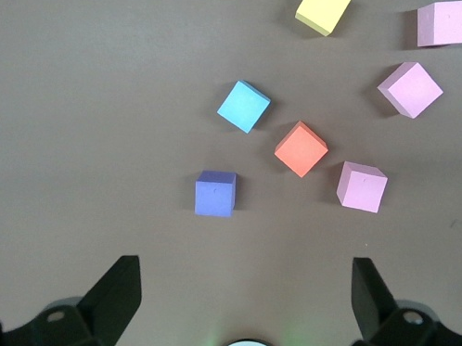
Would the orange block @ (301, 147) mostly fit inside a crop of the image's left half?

no

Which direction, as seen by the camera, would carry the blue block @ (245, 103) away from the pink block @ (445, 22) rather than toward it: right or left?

left

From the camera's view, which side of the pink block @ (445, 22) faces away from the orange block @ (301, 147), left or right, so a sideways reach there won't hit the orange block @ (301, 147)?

right

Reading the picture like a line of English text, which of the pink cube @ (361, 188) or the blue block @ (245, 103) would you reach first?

the blue block

